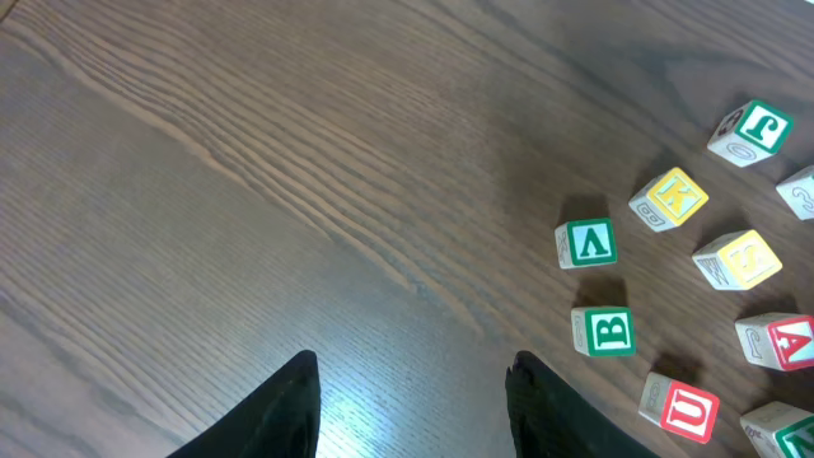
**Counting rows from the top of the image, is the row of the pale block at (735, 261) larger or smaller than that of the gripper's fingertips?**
Smaller

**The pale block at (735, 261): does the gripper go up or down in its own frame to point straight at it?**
Down

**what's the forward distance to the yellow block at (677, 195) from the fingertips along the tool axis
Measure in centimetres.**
18.7 cm

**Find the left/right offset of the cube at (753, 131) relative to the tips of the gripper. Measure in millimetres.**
Right: 233 mm

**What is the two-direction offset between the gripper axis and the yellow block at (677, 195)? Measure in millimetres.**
Right: 180 mm, down: 28 mm

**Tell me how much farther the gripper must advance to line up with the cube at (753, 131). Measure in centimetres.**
20.9 cm

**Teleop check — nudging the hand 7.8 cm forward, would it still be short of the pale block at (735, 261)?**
Yes

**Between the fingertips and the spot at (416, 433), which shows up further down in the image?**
The spot at (416, 433)

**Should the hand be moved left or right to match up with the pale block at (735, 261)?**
Right

